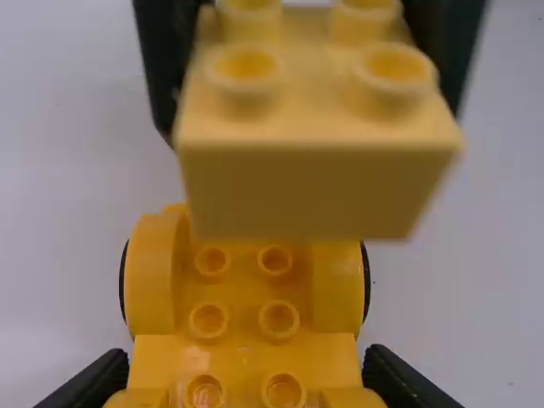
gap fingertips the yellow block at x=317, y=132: 7 centimetres
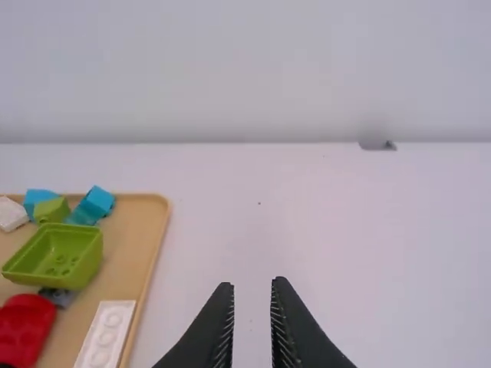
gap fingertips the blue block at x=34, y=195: 38 centimetres
